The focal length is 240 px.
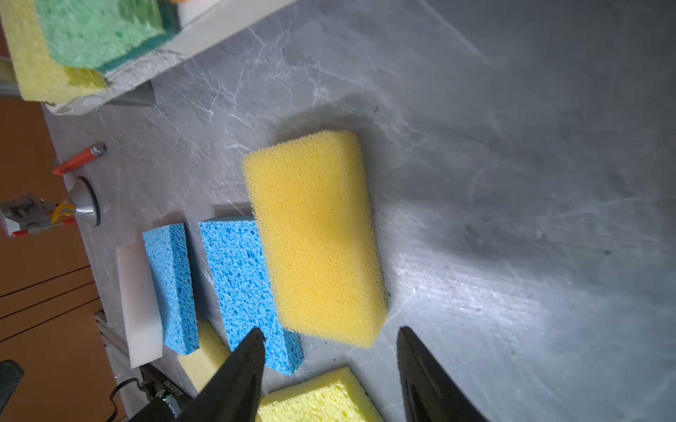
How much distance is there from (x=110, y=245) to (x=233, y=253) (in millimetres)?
326

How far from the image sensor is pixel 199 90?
0.190 metres

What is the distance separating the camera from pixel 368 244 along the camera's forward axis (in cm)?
13.0

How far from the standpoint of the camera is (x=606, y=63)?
0.083 meters

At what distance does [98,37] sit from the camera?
87mm

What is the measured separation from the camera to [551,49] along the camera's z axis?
0.290 feet

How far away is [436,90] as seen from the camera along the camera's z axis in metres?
0.110

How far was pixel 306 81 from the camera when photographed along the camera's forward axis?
0.141 m

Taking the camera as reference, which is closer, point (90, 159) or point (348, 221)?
point (348, 221)

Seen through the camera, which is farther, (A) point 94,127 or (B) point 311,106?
(A) point 94,127

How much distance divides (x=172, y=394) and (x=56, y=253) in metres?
0.358

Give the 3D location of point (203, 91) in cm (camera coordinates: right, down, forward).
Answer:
(-10.0, -8.4, 18.7)

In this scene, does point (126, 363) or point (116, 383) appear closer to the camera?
point (126, 363)

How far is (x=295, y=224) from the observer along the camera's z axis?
0.136 metres

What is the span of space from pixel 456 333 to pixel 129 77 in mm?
221

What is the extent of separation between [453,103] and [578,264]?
82 mm

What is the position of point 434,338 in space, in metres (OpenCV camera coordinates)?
(0.060, 0.073, 0.137)
